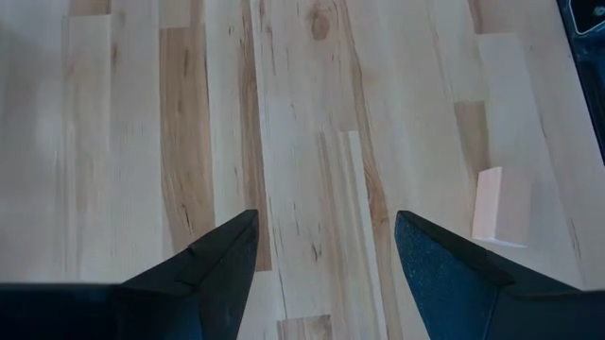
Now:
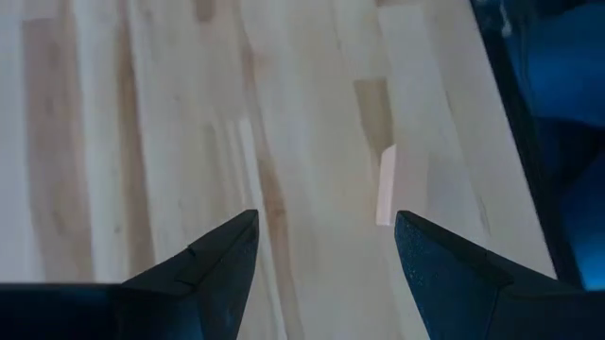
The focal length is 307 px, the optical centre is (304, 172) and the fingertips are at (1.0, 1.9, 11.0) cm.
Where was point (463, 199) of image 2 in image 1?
[555, 222]
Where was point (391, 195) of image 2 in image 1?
[496, 215]
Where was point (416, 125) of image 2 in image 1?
[512, 149]
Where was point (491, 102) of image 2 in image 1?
[585, 133]
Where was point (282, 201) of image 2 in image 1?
[386, 210]
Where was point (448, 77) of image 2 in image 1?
[543, 106]
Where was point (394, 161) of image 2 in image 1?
[499, 182]
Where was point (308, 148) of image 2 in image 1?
[411, 163]
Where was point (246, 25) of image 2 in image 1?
[356, 45]
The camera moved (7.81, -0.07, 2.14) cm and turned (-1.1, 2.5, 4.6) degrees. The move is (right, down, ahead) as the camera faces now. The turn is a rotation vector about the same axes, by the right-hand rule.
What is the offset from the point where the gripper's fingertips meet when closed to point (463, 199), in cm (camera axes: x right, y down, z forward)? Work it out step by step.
Match in image 1: (555, 222)
Lens distortion: small
With the camera's turn undone = (555, 222) rotated by (1.1, -2.5, -4.6) degrees = (536, 195)
Parallax in x = 536 − 463 = 73 px
Pixels from centre = 536 − 304 = 232 px
Depth = (focal length × move right − pixels from centre × move ahead) / parallax = (307 × 7.81 − 232 × 2.14) / 73 = (2397.67 − 496.48) / 73 = 1901.19 / 73 = 26.0 cm
Right of the camera = (x − centre x) × depth / focal length = (463 − 304) × 26.0 / 307 = 13.5 cm
Down from the camera = (y − centre y) × depth / focal length = (199 − 172) × 26.0 / 307 = 2.3 cm
From the fingertips = (right, down, depth) − fingertips = (13.5, 2.3, 26.0) − (1.0, 1.9, 11.0) = (12.5, 0.4, 15.0) cm
If I closed now, would that point be between the fingertips? no
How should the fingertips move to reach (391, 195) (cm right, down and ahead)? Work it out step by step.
Match in image 1: (496, 215)
Lens distortion: small
With the camera's turn undone = (496, 215) rotated by (1.1, -2.5, -4.6) degrees = (480, 193)
Parallax in x = 480 − 391 = 89 px
Pixels from centre = 480 − 304 = 176 px
Depth = (focal length × move right − pixels from centre × move ahead) / parallax = (307 × 7.81 − 176 × 2.14) / 89 = (2397.67 − 376.64) / 89 = 2021.03 / 89 = 22.7 cm
Right of the camera = (x − centre x) × depth / focal length = (391 − 304) × 22.7 / 307 = 6.4 cm
Down from the camera = (y − centre y) × depth / focal length = (195 − 172) × 22.7 / 307 = 1.7 cm
From the fingertips = (right, down, depth) − fingertips = (6.4, 1.7, 22.7) − (1.0, 1.9, 11.0) = (5.4, -0.2, 11.7) cm
If I closed now, would that point be between the fingertips? no
